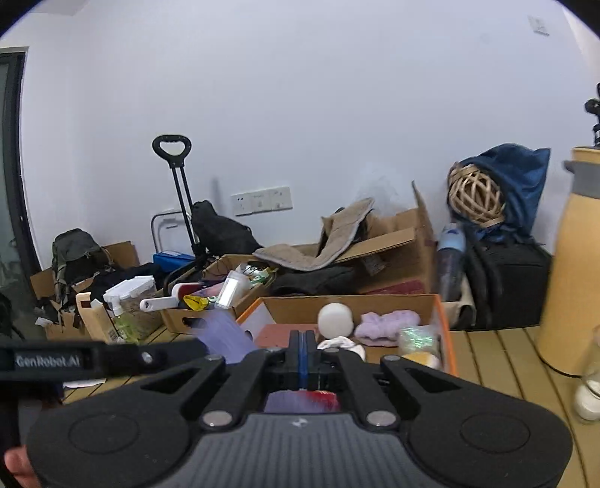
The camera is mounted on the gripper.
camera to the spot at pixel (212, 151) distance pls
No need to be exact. Around 42 inches
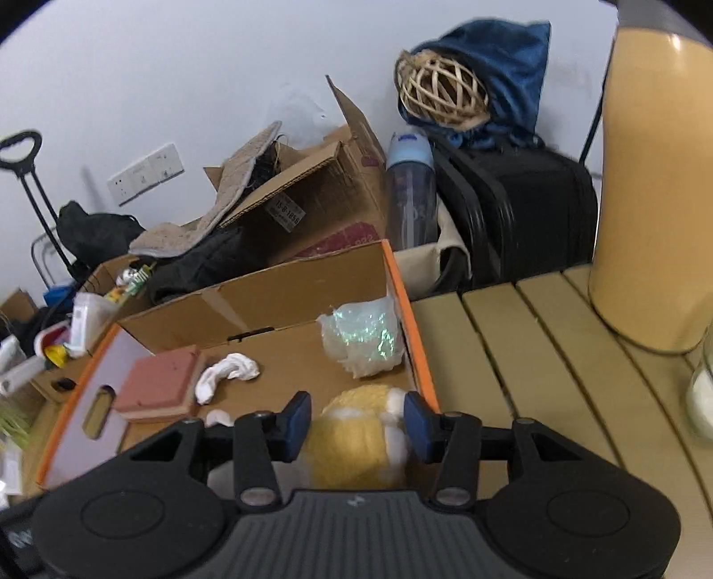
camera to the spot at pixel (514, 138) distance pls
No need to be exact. Around 21 inches
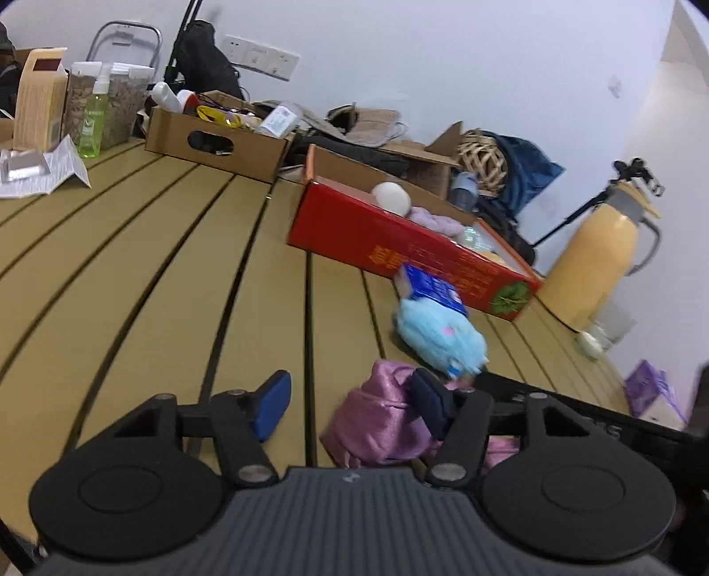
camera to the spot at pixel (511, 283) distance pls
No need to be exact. Around 15 inches
